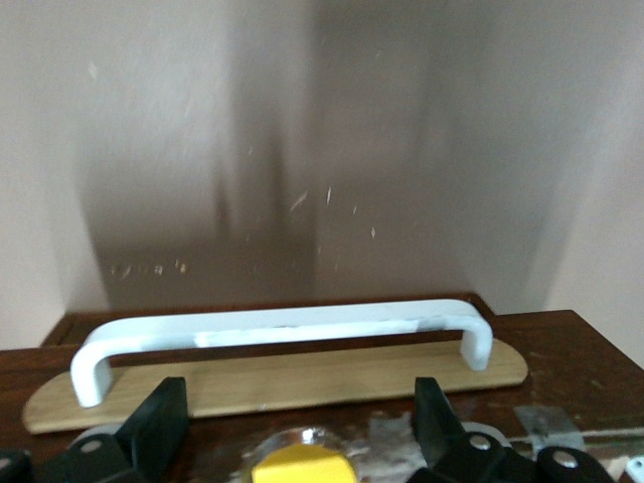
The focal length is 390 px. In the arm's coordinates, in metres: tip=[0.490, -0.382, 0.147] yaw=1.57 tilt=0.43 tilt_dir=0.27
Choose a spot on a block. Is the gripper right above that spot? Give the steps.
Block: at (300, 468)
Where the gripper would land: (300, 393)
Offset right in the image ≈ -0.002 m
Offset up in the image ≈ 0.009 m (as if seen from straight overhead; perspective puts the point's pixel below the landing spot)
Image right, in the arm's axes = (cos(yaw), sin(yaw)) = (cos(1.57), sin(1.57)) = (0.001, 1.000)
Image up, in the arm's axes = (-sin(yaw), cos(yaw)) = (-1.000, 0.001)
Move = offset right × image right + offset up × image up = -0.002 × (0.001, 1.000) + 0.009 × (-1.000, 0.001) = (-0.009, -0.002) m
Goal = tip + move = (0.490, -0.382) + (-0.009, -0.002) = (0.481, -0.384) m
Length of the move = √((-0.009)² + (-0.002)²) = 0.009 m
Lined up (within 0.02 m)? 0.009 < 0.02, so yes
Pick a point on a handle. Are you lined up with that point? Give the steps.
Handle: at (283, 326)
Where the gripper would land: (300, 393)
Offset right in the image ≈ -0.004 m
Offset up in the image ≈ 0.038 m
Image right, in the arm's axes = (cos(yaw), sin(yaw)) = (cos(1.57), sin(1.57)) = (0.001, 1.000)
Image up, in the arm's axes = (-sin(yaw), cos(yaw)) = (-1.000, 0.001)
Move = offset right × image right + offset up × image up = -0.004 × (0.001, 1.000) + 0.038 × (-1.000, 0.001) = (-0.038, -0.004) m
Goal = tip + move = (0.490, -0.382) + (-0.038, -0.004) = (0.452, -0.386) m
Length of the move = √((-0.038)² + (-0.004)²) = 0.038 m
Lined up (within 0.02 m)? 0.038 ≥ 0.02, so no
